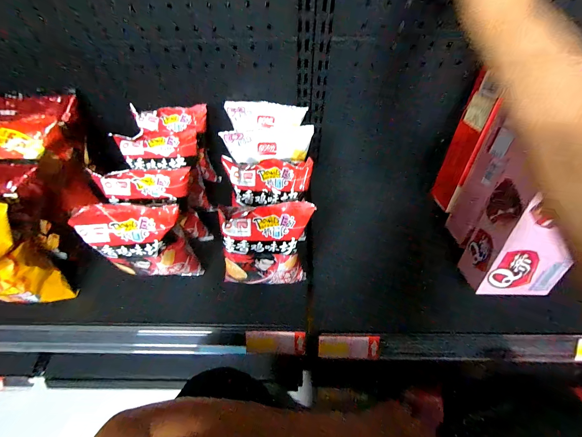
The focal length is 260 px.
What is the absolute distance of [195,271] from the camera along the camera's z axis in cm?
42.9

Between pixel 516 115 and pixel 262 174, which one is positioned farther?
pixel 262 174

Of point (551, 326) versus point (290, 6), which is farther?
point (551, 326)

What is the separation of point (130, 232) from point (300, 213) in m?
0.223

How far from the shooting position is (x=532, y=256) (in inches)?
13.91

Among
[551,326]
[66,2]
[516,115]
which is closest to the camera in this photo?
[516,115]

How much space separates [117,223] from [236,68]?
0.943ft

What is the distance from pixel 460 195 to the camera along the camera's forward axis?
0.435 meters

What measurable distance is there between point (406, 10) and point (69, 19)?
17.57 inches

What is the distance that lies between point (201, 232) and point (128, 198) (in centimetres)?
12.7

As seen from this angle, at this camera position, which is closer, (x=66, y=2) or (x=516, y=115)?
(x=516, y=115)

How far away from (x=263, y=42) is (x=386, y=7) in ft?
0.547

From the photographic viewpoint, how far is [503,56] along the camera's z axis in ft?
0.660

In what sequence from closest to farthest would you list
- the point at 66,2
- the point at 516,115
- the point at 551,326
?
the point at 516,115, the point at 66,2, the point at 551,326

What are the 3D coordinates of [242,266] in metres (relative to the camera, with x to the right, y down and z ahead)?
(-0.069, 0.068, 0.367)

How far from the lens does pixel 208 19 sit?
0.344 m

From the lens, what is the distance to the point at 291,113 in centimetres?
43.5

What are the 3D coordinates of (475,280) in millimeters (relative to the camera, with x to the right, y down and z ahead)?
(284, 95, 392)

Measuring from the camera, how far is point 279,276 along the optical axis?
383mm

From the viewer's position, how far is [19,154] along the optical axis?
1.276 feet

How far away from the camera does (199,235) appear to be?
0.458m

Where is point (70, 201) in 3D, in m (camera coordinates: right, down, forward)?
(-0.385, -0.029, 0.444)

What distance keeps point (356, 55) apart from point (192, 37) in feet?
0.781
